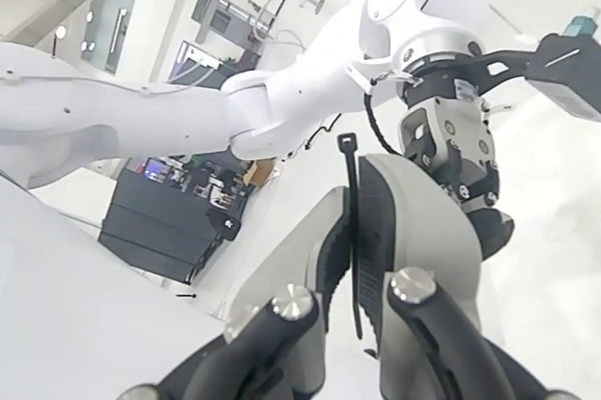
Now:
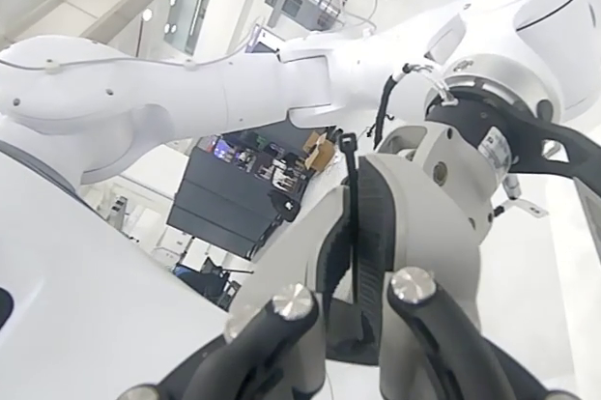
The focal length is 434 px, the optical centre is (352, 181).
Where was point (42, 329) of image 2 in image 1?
[14, 315]
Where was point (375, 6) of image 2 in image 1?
[305, 22]
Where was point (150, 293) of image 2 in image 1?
[120, 288]
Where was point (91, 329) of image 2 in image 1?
[62, 313]
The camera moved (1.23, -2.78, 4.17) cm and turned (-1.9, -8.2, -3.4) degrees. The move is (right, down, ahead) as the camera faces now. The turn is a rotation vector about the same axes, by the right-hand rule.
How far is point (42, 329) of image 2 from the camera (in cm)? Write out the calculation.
Match in image 1: (14, 315)
Lens distortion: small
Without the rotation = (14, 315) rotated by (1.9, 8.2, 3.4) degrees = (101, 271)
Disparity in x = 101 - 42 = 59 px
Pixels from centre = 101 - 352 = -251 px
Depth = (focal length * move right - pixels from centre * move ahead) / disparity = (434 * 1.23 - (-251) * 4.17) / 59 = (533.82 - (-1046.67)) / 59 = 1580.49 / 59 = 26.8 cm
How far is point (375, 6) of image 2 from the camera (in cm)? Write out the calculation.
Match in image 1: (305, 22)
Lens distortion: small
Without the rotation = (305, 22) rotated by (1.9, 8.2, 3.4) degrees = (377, 5)
Disparity in x = 377 - 375 = 2 px, too small to triangulate
Depth by eye ≈ 558.5 cm
